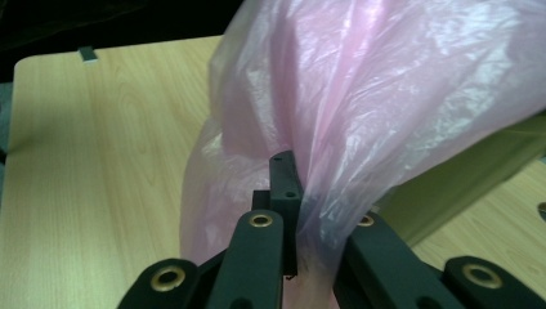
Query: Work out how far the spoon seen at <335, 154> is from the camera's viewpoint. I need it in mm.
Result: not found
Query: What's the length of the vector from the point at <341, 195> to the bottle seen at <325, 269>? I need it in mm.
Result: no bottle visible
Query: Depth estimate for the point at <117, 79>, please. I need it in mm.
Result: approx. 409 mm
